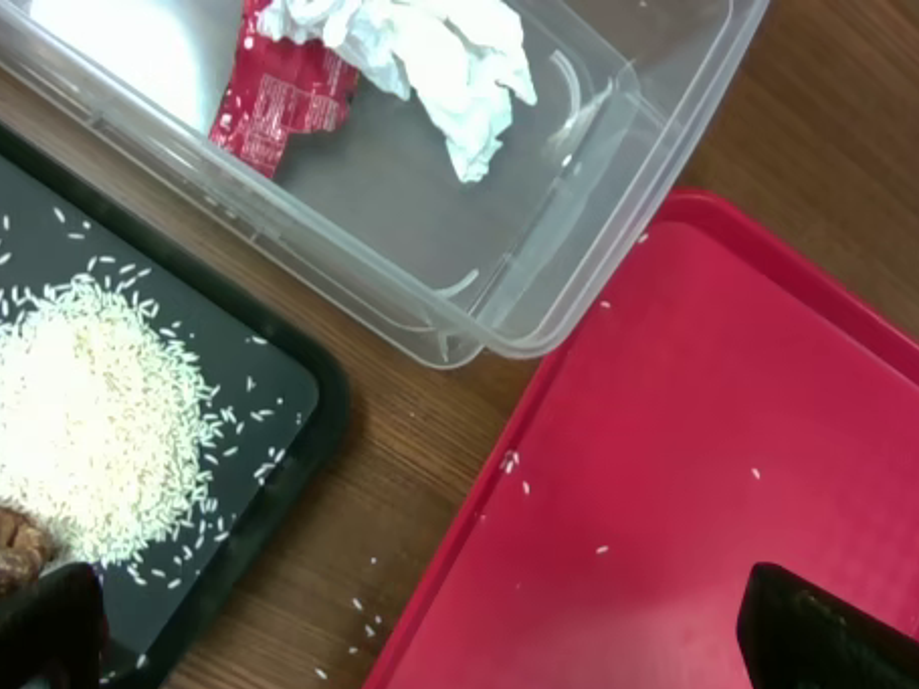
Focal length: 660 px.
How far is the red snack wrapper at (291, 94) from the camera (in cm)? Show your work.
Actual span ≈ 5.0 cm
Edge pixels: (231, 79), (347, 108)
Span in the image = √((347 − 231)² + (108 − 79)²) = 120 px
Depth = focal length × actual span / span in the image = 660 × 5.0 / 120 = 27.5 cm
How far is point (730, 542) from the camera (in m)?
0.35
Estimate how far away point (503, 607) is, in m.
0.33
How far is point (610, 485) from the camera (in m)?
0.34
